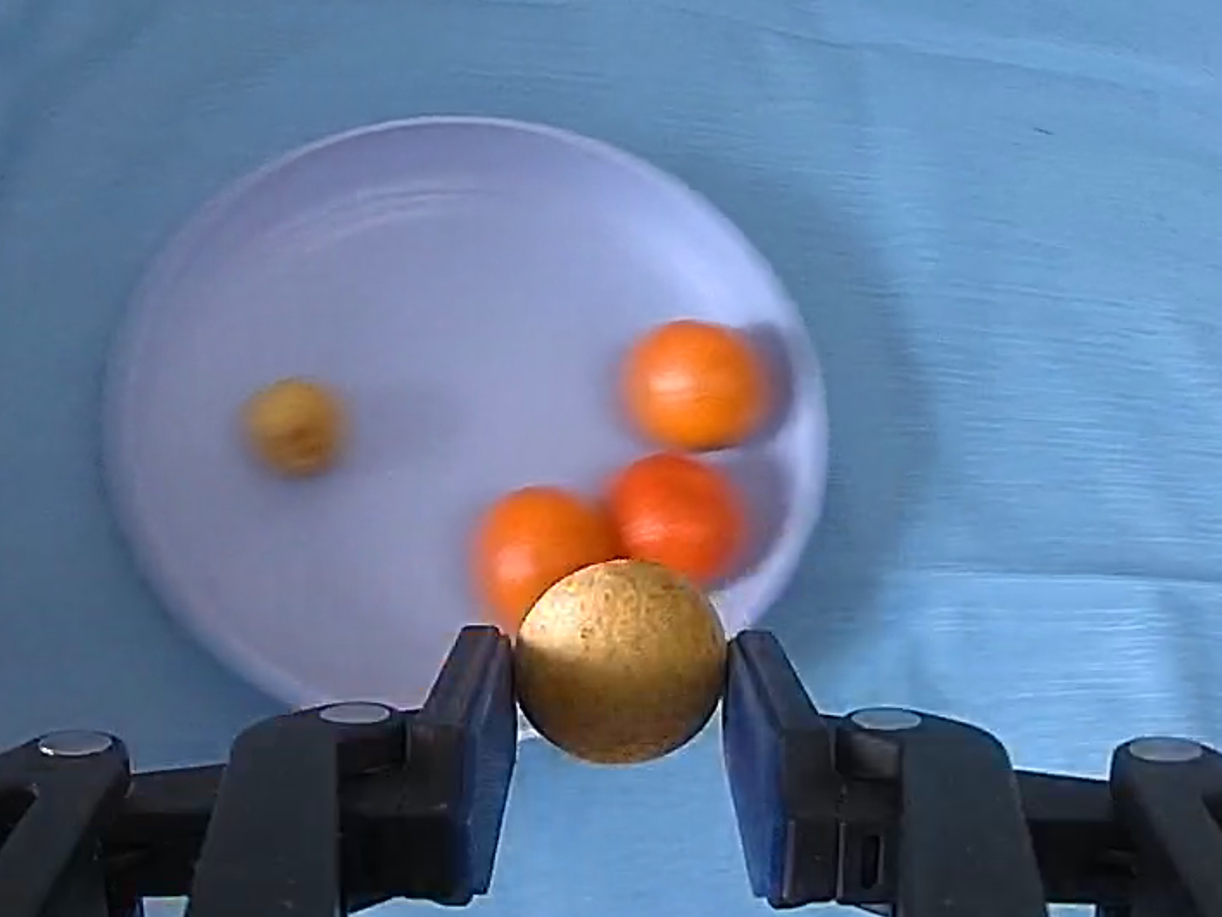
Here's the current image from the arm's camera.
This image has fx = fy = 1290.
I'm curious how wide the golden-yellow round fruit at (618, 648) is. approx. 2.2 cm
Which has more distance from the camera: the round pale-blue plastic plate at (465, 275) or the golden-yellow round fruit at (618, 648)? the round pale-blue plastic plate
